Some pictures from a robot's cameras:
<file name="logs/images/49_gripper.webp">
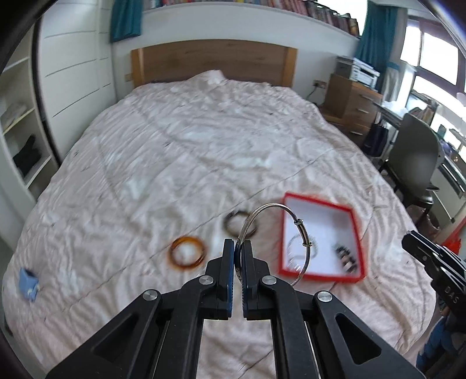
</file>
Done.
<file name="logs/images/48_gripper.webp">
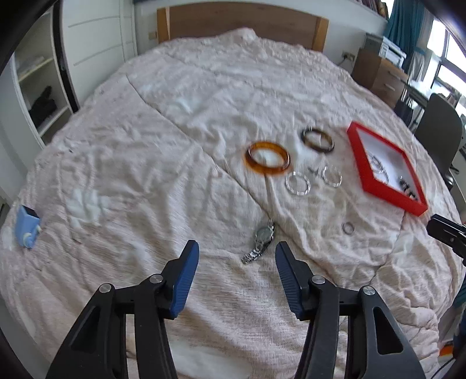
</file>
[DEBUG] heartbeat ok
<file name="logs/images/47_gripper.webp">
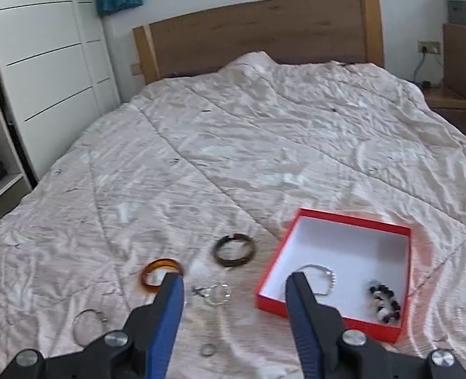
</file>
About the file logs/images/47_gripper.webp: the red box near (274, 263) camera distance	45.3 centimetres.
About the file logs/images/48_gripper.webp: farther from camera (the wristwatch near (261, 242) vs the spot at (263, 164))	The spot at (263, 164).
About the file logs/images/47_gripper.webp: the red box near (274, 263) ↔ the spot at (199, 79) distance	135.9 centimetres.
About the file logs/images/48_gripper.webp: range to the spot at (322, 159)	29.8 centimetres.
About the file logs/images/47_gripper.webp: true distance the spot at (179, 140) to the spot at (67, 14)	126.9 centimetres.
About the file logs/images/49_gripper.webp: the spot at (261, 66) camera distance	132.1 centimetres.
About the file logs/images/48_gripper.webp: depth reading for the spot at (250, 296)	18.1 centimetres.
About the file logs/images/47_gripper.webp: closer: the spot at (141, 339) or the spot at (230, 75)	The spot at (141, 339).
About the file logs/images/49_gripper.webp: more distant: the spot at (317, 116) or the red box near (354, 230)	The spot at (317, 116).
